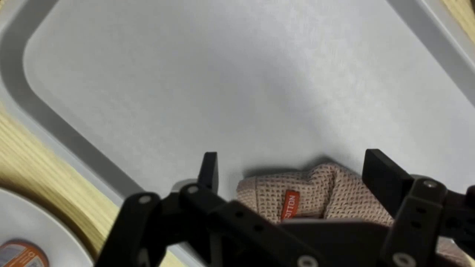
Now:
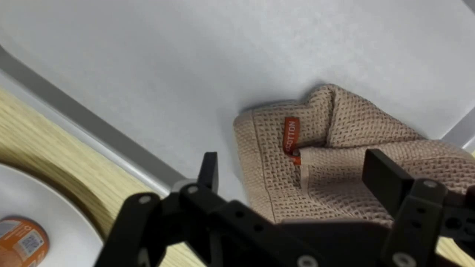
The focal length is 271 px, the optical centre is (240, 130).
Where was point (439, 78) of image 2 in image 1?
[439, 167]
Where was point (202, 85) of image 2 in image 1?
[212, 145]
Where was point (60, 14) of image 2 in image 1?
[89, 67]
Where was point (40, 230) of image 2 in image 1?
[43, 257]
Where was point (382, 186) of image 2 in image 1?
on the gripper
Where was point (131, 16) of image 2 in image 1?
[154, 76]
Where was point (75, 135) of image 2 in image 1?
[88, 178]
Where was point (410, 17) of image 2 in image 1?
[417, 109]
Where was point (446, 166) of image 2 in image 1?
hidden
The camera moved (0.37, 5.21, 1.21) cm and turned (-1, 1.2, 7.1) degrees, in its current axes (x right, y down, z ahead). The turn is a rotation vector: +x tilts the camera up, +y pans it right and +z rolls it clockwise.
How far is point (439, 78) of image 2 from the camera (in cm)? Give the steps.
Match in image 1: (439, 167)
Lens distortion: small
Corrected for the turn = (439, 167) rotated by (1, -1.2, -7.1) degrees = (433, 138)
Disparity in y = 138 − 78 = 60 px
Pixels from centre = 138 − 130 = 8 px
Depth = (focal length × move down − pixels from centre × move ahead) / disparity = (271 × 5.21 − 8 × 1.21) / 60 = (1411.91 − 9.68) / 60 = 1402.23 / 60 = 23.4 cm
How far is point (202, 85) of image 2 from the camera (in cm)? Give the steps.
Match in image 1: (212, 145)
Lens distortion: small
Corrected for the turn = (212, 145) rotated by (1, -1.2, -7.1) degrees = (208, 144)
Disparity in y = 144 − 85 = 59 px
Pixels from centre = 144 − 130 = 14 px
Depth = (focal length × move down − pixels from centre × move ahead) / disparity = (271 × 5.21 − 14 × 1.21) / 59 = (1411.91 − 16.94) / 59 = 1394.97 / 59 = 23.6 cm
